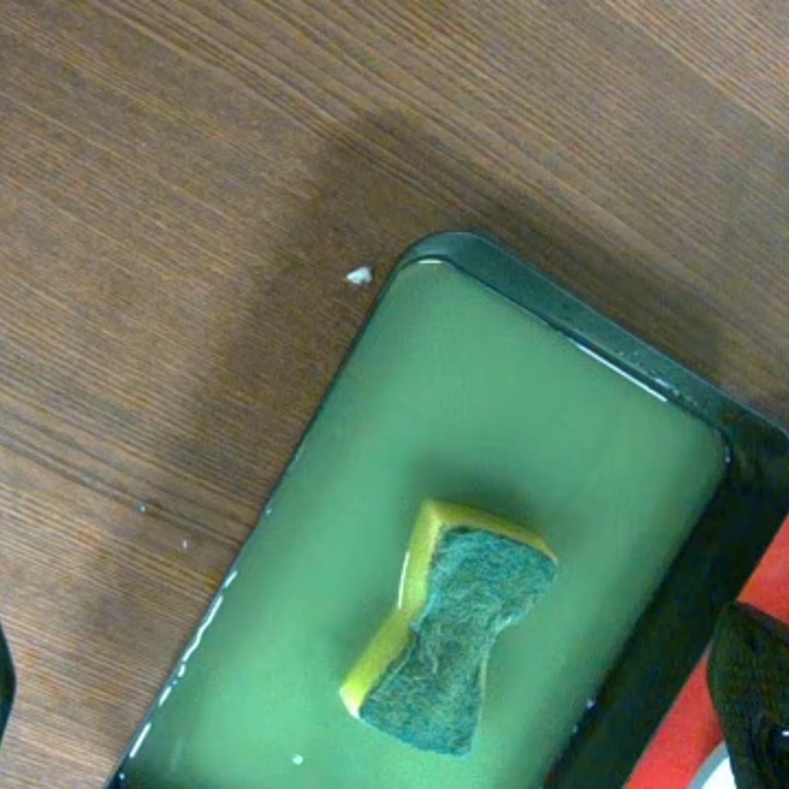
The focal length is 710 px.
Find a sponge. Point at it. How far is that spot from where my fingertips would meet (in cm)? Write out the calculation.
Where the fingertips would meet: pixel (359, 647), depth ≈ 9.5 cm
Sponge: pixel (478, 566), depth ≈ 27.9 cm
Ahead = object depth - fingertip depth = 27.9 - 9.5 = 18.4 cm
Right of the fingertips ≈ 4.5 cm
Down from the fingertips ≈ 3.3 cm
Distance = √(ahead² + right² + down²) = √(18.4² + 4.5² + 3.3²) = 19.2 cm
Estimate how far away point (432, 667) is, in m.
0.280
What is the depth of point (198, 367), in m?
0.279
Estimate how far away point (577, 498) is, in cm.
30.8
